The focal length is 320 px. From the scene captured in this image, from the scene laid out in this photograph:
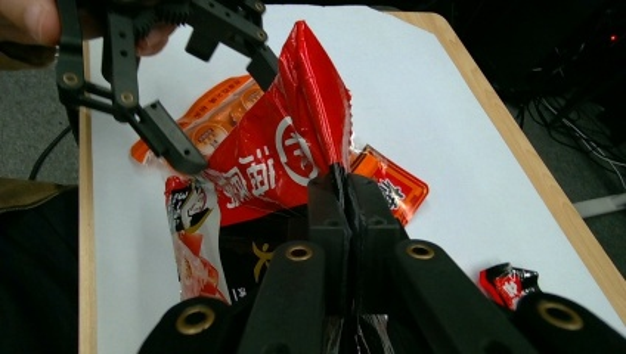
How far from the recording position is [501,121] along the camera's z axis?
495 mm

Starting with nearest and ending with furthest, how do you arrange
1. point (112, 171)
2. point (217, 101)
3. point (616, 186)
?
point (112, 171)
point (217, 101)
point (616, 186)

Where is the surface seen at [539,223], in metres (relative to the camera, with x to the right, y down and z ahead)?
(0.283, 0.058, 0.397)

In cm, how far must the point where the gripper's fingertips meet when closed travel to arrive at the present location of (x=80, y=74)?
13.4

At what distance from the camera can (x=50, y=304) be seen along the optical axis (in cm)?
28.6

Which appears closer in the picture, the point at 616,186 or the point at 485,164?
the point at 485,164

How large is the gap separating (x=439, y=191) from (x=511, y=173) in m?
0.125

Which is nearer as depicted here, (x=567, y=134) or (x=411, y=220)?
(x=411, y=220)

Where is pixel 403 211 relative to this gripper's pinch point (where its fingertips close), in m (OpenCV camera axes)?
(0.090, 0.031, 0.237)

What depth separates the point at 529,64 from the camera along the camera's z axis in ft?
4.569

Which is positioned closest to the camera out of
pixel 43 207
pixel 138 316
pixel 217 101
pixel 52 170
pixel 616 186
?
pixel 138 316

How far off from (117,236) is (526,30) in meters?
1.648

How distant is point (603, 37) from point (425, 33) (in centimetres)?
159.9

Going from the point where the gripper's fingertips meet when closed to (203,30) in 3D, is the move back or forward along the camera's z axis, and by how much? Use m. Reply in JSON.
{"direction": "forward", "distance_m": 0.084}

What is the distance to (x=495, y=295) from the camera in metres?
0.319

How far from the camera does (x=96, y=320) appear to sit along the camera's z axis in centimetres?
24.4

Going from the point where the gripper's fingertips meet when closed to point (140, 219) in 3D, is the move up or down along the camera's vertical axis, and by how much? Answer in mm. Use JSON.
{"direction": "down", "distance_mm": 31}

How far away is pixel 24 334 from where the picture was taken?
25.9 cm

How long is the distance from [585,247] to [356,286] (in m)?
0.478

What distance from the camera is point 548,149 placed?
1.511 m

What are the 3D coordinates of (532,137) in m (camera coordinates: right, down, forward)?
(1.050, -0.187, 1.523)

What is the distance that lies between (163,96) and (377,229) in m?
0.342

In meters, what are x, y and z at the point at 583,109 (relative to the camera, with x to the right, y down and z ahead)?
(1.480, -0.366, 1.736)

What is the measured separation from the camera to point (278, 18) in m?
0.459

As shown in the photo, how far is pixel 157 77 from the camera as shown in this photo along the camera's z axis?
1.184ft

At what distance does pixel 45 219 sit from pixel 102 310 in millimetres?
184

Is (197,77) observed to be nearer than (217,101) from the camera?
No
